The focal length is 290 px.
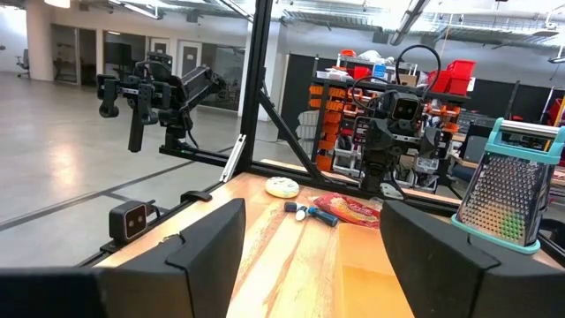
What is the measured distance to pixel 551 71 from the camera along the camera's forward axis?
4.260m

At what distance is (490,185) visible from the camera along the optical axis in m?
0.586

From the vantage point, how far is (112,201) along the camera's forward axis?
2271mm

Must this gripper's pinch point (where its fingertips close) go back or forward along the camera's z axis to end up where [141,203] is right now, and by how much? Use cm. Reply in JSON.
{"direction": "forward", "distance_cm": 33.0}

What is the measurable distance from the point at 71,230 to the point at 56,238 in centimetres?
11.6

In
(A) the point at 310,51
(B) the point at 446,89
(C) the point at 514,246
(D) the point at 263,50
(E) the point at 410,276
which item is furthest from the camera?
(A) the point at 310,51

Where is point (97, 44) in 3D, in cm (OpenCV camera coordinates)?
(-343.3, -212.0, 518.9)

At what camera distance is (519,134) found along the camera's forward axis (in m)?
0.563

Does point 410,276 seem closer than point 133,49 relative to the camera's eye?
Yes

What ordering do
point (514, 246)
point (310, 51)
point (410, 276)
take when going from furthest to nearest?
point (310, 51)
point (514, 246)
point (410, 276)

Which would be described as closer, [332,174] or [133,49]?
[332,174]

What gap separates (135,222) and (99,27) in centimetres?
620.3

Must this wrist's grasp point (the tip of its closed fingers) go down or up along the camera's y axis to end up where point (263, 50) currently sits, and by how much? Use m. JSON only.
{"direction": "up", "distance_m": 0.304}

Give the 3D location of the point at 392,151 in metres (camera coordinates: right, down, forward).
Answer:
(0.218, -0.017, 0.573)

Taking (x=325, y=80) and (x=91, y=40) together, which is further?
(x=91, y=40)

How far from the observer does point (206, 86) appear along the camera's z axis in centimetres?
96.3

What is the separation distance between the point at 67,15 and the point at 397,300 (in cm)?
682.0

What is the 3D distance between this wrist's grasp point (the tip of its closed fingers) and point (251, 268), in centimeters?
32.7

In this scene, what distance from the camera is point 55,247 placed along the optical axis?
165.4 cm

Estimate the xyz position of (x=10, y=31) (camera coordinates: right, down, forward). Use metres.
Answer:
(-4.753, -2.229, 4.915)

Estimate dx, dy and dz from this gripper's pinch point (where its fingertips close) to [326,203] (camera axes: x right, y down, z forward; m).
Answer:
(0.083, 0.078, 0.527)

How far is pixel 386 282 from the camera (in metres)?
0.418

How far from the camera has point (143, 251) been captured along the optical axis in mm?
401

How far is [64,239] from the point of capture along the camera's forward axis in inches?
68.31

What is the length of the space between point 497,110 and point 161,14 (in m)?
5.607

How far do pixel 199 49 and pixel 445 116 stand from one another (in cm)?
450.2

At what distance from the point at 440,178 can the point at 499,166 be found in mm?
2014
